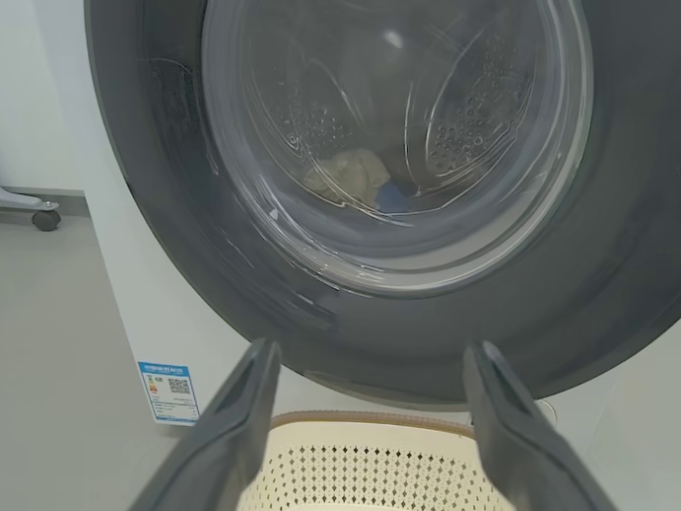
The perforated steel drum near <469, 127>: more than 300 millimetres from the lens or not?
Yes
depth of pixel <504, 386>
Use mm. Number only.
84
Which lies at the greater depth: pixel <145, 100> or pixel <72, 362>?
pixel <72, 362>
